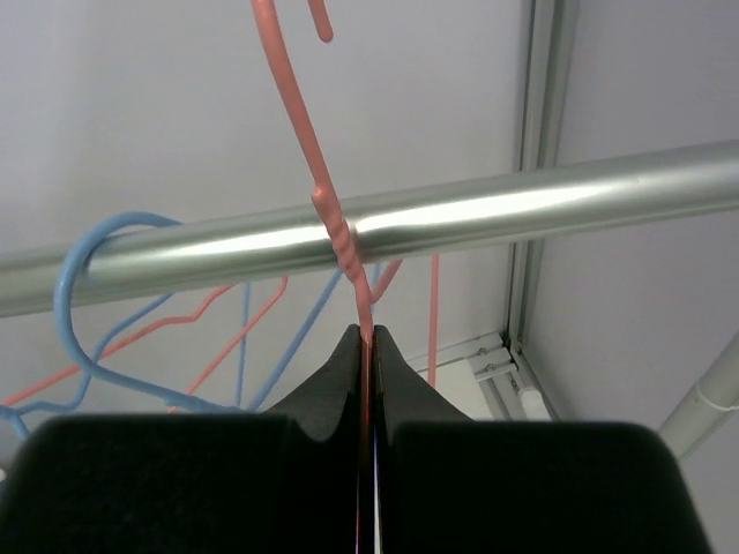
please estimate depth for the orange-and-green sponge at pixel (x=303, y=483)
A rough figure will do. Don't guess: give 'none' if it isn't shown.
none
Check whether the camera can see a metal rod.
Yes
